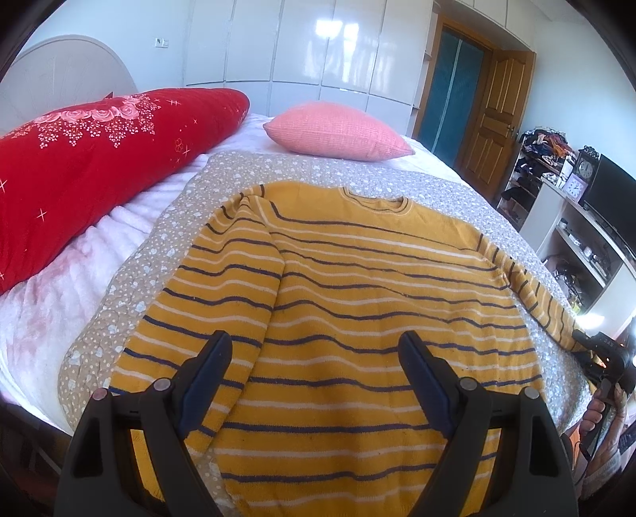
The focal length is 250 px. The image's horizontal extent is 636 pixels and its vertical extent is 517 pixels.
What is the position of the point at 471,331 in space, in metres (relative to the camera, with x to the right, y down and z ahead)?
(0.181, 0.075, 0.235)

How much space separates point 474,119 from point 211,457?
3698 millimetres

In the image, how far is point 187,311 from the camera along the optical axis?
0.219m

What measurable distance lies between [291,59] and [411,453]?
2355mm

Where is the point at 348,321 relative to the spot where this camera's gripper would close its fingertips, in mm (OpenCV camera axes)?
(35, 21, 114)

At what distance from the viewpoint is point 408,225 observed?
413mm

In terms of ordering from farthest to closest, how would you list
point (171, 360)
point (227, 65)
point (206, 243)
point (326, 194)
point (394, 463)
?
point (227, 65)
point (326, 194)
point (206, 243)
point (171, 360)
point (394, 463)

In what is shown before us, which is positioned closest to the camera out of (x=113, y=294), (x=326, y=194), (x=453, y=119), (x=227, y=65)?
(x=113, y=294)

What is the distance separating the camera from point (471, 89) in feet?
6.958

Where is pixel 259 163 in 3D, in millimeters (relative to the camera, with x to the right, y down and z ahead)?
(-129, -240, 522)

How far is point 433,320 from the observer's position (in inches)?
9.44

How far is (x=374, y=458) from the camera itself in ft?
0.441

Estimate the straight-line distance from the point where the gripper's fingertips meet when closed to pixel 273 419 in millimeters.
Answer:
90

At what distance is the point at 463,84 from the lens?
2.103 meters

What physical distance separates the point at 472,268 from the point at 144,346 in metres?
0.455

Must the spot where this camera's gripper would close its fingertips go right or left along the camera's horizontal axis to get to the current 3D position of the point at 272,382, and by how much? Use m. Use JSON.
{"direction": "left", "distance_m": 0.034}

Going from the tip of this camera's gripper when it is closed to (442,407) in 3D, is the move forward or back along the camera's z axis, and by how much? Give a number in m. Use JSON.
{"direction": "back", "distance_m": 0.067}

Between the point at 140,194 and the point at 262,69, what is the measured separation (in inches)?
75.94

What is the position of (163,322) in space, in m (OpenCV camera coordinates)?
(-0.148, 0.055, 0.202)

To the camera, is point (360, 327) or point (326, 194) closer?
point (360, 327)

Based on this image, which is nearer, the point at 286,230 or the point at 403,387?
the point at 403,387

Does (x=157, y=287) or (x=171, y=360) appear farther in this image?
(x=157, y=287)

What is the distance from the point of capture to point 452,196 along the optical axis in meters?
0.599

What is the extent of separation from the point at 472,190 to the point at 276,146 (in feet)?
2.267

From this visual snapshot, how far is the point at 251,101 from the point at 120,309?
2.194 metres

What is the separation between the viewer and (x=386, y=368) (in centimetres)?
20.5

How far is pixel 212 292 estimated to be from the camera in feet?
0.799
